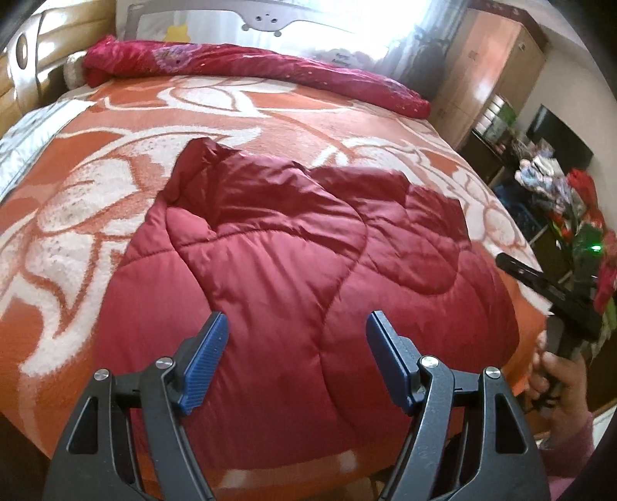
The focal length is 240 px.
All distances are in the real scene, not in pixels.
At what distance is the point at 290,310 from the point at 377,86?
1172 mm

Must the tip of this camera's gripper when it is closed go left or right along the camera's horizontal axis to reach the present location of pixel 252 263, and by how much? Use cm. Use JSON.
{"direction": "left", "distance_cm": 2.9}

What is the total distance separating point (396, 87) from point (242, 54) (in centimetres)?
76.5

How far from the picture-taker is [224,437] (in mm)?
92

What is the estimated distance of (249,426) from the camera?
0.097 meters

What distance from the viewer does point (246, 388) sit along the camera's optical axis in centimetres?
10.6

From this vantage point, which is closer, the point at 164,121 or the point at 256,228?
the point at 256,228

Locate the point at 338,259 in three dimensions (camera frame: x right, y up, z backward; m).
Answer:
(0.031, -0.005, -0.176)

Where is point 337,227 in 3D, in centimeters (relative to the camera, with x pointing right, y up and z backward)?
(3.4, 2.1, -19.9)

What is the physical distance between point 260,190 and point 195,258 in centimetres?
8.9

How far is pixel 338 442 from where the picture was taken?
11.0cm

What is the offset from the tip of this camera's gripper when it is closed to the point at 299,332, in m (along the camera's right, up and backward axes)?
(0.002, -0.011, -0.001)

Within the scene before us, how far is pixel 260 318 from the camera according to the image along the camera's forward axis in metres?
0.131

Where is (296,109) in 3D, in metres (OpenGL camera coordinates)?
(-0.002, 0.415, -0.600)

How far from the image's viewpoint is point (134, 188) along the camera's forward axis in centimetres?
29.4

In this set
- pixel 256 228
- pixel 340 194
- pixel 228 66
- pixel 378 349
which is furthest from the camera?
pixel 228 66

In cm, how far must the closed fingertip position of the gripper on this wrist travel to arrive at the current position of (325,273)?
4.3

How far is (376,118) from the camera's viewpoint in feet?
2.462

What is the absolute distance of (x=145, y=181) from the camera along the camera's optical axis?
0.308 metres

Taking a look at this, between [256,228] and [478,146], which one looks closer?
[256,228]

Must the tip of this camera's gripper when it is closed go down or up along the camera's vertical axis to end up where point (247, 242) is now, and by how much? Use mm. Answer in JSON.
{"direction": "up", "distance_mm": 42}

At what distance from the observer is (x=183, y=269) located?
0.141m

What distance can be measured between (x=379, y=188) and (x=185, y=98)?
61.0 cm

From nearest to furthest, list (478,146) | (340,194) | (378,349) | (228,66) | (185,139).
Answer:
1. (378,349)
2. (340,194)
3. (185,139)
4. (228,66)
5. (478,146)

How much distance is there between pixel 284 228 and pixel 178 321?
0.106 m

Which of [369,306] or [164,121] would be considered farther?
[164,121]
